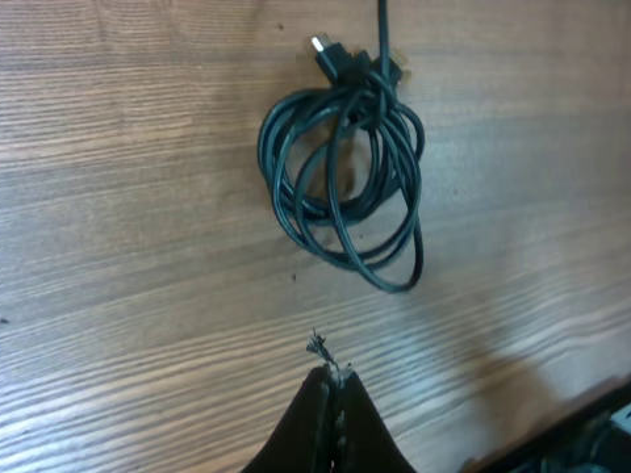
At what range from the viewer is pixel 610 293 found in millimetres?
474

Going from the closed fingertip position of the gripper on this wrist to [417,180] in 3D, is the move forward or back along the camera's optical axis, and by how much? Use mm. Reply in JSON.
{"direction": "forward", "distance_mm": 180}

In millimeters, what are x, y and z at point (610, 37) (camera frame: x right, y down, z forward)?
(296, -200, 408)

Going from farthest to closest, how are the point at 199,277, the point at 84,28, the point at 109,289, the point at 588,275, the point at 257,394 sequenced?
the point at 588,275 > the point at 257,394 > the point at 199,277 > the point at 109,289 > the point at 84,28

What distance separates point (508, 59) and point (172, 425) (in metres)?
0.391

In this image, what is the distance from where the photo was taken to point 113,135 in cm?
25.1

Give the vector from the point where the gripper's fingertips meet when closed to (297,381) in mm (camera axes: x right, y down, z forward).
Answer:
(-17, 76, 230)

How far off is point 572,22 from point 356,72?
0.278 m

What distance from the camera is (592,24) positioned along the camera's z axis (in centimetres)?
39.5

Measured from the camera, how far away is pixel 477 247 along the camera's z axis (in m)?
0.378

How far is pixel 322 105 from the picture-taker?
24.4 centimetres

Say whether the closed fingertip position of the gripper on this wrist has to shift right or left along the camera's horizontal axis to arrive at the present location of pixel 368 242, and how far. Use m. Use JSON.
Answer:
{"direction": "right", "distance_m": 0.037}

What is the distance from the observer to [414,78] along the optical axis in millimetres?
325

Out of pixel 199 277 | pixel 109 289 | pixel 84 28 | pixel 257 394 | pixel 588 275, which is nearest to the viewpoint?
pixel 84 28

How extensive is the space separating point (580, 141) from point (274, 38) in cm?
32.5

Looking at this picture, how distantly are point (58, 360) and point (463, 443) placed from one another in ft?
1.178

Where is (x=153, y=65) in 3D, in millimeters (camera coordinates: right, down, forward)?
(-94, -100, 253)

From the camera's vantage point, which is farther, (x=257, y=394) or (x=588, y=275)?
(x=588, y=275)

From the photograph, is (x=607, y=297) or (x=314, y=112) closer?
(x=314, y=112)

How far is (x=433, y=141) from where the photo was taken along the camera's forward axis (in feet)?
1.118

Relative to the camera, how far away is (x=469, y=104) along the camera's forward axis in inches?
13.77

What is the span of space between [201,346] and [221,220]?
0.086 metres

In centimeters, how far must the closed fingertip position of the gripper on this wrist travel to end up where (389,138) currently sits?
20.2

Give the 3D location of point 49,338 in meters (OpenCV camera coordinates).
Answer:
(-0.154, 0.059, 0.254)

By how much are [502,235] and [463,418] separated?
18.1cm

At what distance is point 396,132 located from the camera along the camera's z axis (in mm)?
264
